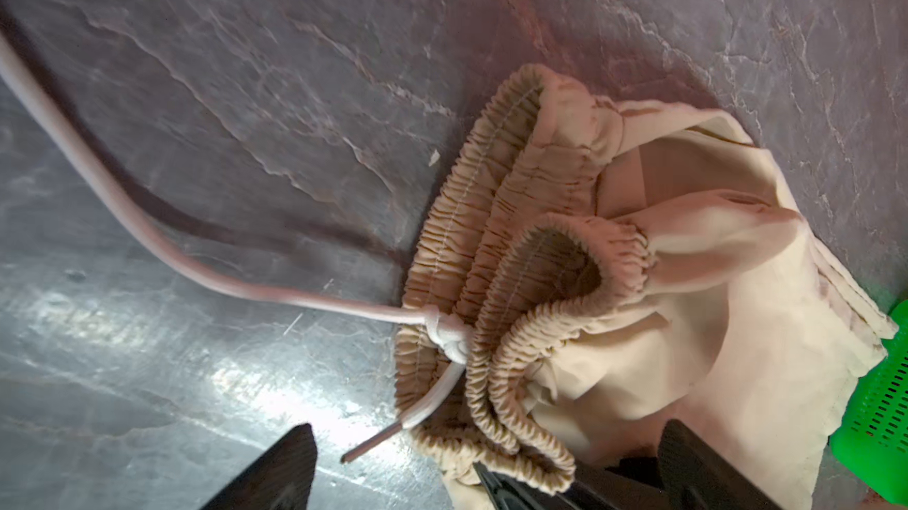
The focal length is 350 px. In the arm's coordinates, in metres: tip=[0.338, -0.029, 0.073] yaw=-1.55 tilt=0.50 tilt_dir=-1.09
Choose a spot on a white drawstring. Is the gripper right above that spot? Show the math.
White drawstring: at (209, 273)
Where the gripper would land: (432, 360)
Offset right in the picture ≈ -0.066 m
Offset up in the picture ≈ 0.036 m
Picture right, in the arm's axes = (cos(yaw), sin(yaw)) = (cos(-1.55), sin(-1.55)) = (0.021, -1.000)
Picture up, in the arm's axes = (-sin(yaw), cos(yaw)) = (1.000, 0.021)
Move = offset right × picture right + offset up × picture up = -0.066 × (0.021, -1.000) + 0.036 × (1.000, 0.021) = (0.035, 0.067) m
Target = tip + move = (0.338, -0.029) + (0.035, 0.067) = (0.373, 0.038) m
Length of the move = √(0.035² + 0.067²) = 0.076 m
Lined up (within 0.02 m)? 0.076 ≥ 0.02, so no
